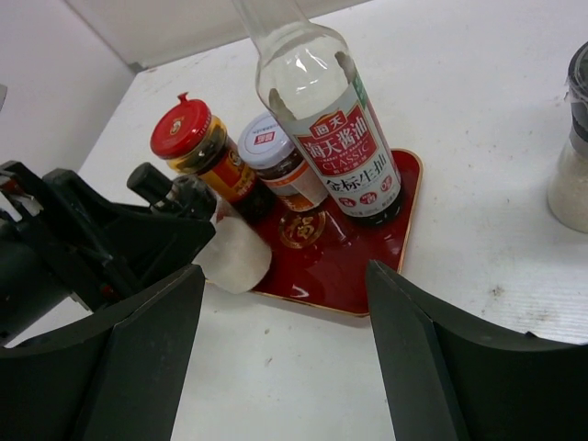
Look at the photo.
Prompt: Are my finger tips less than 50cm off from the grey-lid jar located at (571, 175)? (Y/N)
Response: Y

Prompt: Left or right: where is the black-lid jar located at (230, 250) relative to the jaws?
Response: left

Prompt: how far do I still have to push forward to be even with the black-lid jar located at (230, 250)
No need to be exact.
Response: 0.10m

